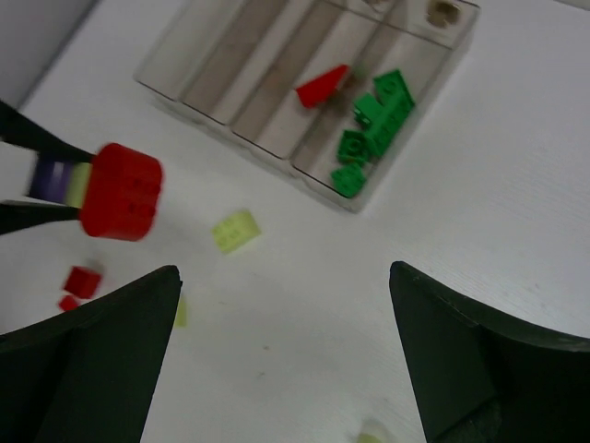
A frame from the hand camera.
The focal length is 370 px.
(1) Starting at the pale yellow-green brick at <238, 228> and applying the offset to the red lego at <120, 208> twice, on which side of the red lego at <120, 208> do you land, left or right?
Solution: left
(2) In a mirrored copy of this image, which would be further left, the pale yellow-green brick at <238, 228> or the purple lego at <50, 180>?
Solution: the pale yellow-green brick
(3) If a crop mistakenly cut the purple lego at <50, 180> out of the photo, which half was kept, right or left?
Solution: right
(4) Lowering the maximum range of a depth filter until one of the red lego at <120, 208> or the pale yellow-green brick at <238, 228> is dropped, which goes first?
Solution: the pale yellow-green brick
